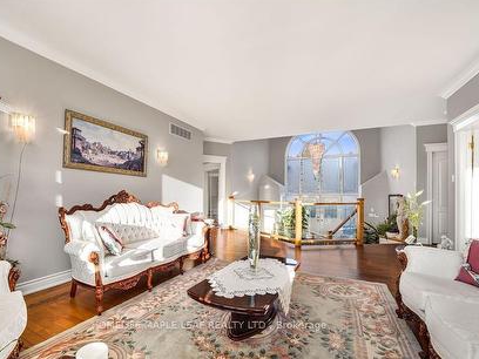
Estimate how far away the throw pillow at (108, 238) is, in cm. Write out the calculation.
Endpoints: (98, 224), (118, 254)
Real size ≈ 39.0 cm
Size in the image = √((118 − 98)² + (254 − 224)²) = 36 px
Focal length ≈ 250 px
Depth = focal length × real size ÷ size in the image = 250 × 39.0 ÷ 36 = 270.8 cm
